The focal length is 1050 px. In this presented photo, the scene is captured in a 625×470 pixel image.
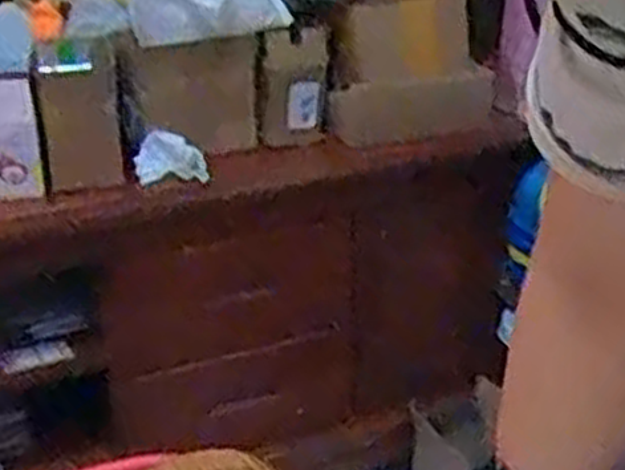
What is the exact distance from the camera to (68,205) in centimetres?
121.9

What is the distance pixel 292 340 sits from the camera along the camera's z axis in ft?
4.68

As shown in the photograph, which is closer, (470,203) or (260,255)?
(260,255)

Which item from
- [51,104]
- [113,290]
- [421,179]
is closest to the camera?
[51,104]

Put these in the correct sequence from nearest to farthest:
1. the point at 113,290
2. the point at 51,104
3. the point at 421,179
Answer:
the point at 51,104 < the point at 113,290 < the point at 421,179

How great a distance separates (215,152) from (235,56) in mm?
116

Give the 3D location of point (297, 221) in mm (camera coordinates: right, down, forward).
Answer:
(-19, -18, 1377)

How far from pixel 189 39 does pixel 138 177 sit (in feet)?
0.57

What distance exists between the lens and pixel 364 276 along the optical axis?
144.8cm

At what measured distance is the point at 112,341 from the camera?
4.316 feet

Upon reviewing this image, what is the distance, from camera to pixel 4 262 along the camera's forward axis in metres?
1.23

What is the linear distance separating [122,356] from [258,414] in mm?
214

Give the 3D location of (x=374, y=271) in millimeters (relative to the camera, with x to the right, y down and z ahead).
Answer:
(87, 51, 1461)

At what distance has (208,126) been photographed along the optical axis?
1.26 m

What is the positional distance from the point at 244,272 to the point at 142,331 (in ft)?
0.49

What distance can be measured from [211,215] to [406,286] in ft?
1.11

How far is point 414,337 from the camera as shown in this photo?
5.054 ft

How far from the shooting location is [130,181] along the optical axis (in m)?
1.25

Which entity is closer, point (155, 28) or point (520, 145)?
point (155, 28)

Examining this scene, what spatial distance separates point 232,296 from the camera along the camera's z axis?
1.37 metres

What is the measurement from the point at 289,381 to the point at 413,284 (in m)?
0.23

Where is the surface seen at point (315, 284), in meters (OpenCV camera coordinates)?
(0.004, 0.067, 1.412)

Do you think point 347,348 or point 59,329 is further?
point 347,348
